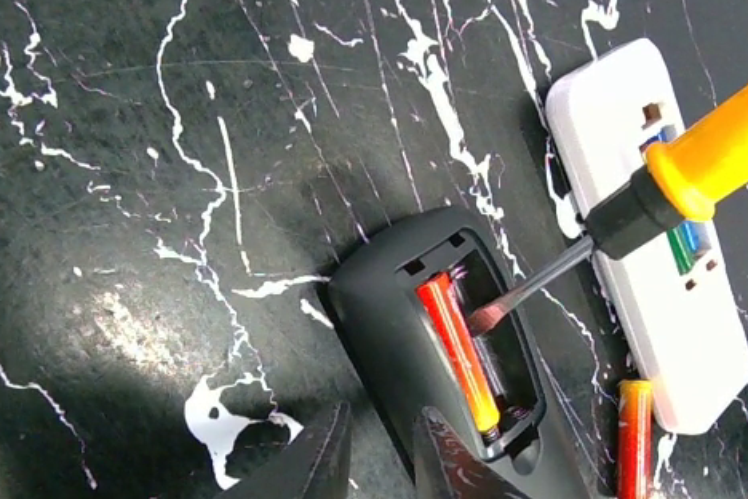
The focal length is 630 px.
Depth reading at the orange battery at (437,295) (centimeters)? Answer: 15.2 cm
